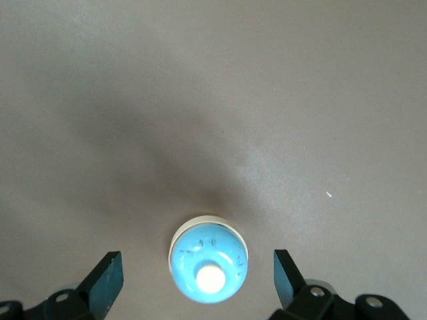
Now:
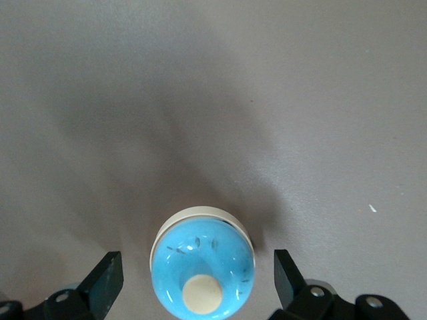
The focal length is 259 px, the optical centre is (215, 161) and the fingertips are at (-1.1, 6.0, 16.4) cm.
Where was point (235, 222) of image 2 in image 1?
[227, 223]
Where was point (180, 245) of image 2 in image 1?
[189, 247]
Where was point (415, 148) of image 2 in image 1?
[352, 143]
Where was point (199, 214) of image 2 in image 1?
[199, 222]
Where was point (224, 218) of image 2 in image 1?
[218, 222]
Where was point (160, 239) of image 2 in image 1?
[174, 245]
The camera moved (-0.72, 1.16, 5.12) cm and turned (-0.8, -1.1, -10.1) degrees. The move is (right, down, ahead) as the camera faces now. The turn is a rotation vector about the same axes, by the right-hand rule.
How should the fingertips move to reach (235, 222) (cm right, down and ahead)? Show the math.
Same point in image 1: (227, 223)
Lens distortion: small
Without the rotation = (227, 223) rotated by (0.8, 1.1, 10.1) degrees = (221, 221)
Disparity in x = 221 - 235 = -14 px
Pixels from centre = 221 - 215 = 6 px
Depth = (focal length · move right - pixels from centre · move ahead) / disparity = (259 · (-0.72) - 6 · 5.12) / (-14) = (-186.48 - 30.72) / (-14) = -217.2 / (-14) = 15.5 cm
Right of the camera = (x - centre x) · depth / focal length = (235 - 215) · 15.5 / 259 = 1.2 cm
Down from the camera = (y - centre y) · depth / focal length = (222 - 161) · 15.5 / 259 = 3.7 cm
From the fingertips = (right, down, depth) - fingertips = (1.2, 3.7, 15.5) - (-1.1, 6.0, 16.4) = (2.3, -2.3, -0.9) cm
Would the fingertips close on that exact spot? no
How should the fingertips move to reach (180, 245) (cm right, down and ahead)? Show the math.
Same point in image 1: (189, 247)
Lens distortion: small
Without the rotation = (189, 247) rotated by (0.8, 1.1, 10.1) degrees = (180, 237)
Disparity in y = 237 - 245 = -8 px, too small to triangulate
Depth by eye ≈ 13.4 cm
Right of the camera = (x - centre x) · depth / focal length = (180 - 215) · 13.4 / 259 = -1.8 cm
Down from the camera = (y - centre y) · depth / focal length = (245 - 161) · 13.4 / 259 = 4.3 cm
From the fingertips = (right, down, depth) - fingertips = (-1.8, 4.3, 13.4) - (-1.1, 6.0, 16.4) = (-0.7, -1.7, -3.0) cm
Would the fingertips close on that exact spot? no
